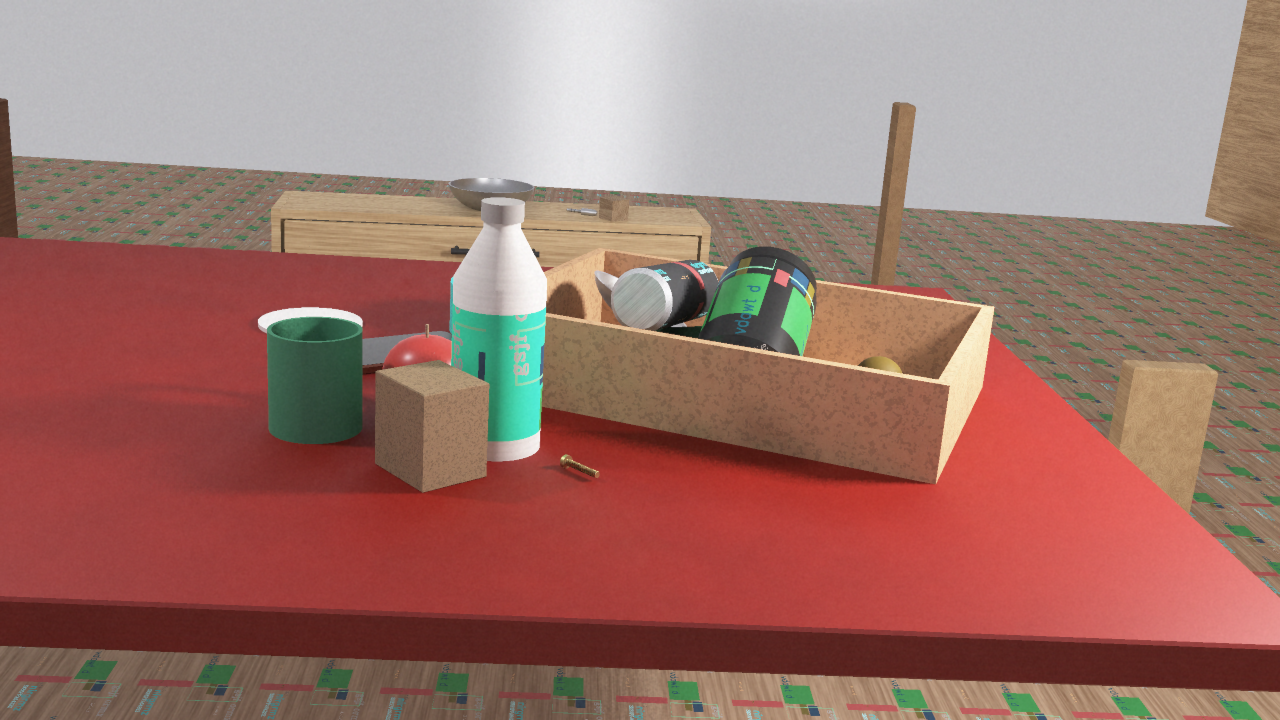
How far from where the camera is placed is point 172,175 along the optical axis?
5.256m

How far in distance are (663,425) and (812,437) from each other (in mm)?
118

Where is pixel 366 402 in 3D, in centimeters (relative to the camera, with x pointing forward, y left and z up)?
(101.9, 21.5, -3.3)

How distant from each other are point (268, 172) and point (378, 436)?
486.1 centimetres

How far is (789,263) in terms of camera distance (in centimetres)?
105.5

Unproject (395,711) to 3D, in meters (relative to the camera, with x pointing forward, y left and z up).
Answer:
(1.685, 0.318, -0.458)

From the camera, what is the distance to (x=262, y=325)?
3.896 ft

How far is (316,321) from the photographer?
3.169 feet

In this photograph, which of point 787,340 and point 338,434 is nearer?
point 338,434

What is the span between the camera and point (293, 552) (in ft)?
2.499

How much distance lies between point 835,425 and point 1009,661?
0.860 ft

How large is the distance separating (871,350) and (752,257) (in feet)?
0.634

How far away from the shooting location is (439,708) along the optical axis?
1.698 m

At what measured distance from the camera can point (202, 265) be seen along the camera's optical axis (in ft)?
4.602

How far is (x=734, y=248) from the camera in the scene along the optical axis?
461.3 cm

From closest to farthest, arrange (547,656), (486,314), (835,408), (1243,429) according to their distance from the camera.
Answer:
(547,656)
(486,314)
(835,408)
(1243,429)

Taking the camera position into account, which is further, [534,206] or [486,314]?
[534,206]
